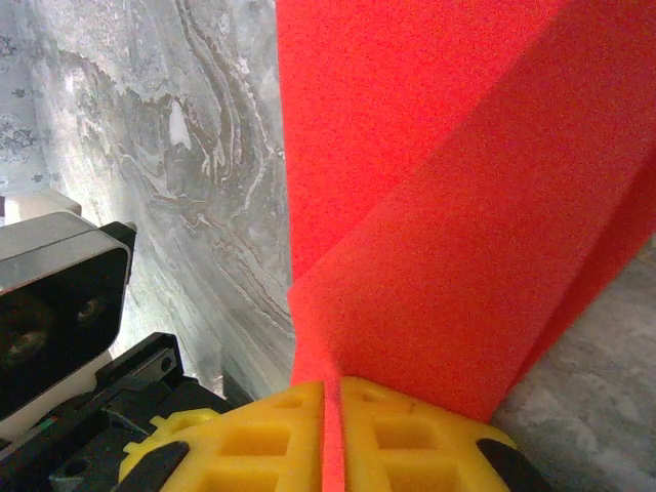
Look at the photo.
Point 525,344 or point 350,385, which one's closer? point 525,344
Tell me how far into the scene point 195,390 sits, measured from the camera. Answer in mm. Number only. 146
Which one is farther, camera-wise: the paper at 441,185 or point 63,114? point 63,114
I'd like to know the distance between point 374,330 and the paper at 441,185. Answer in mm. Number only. 33
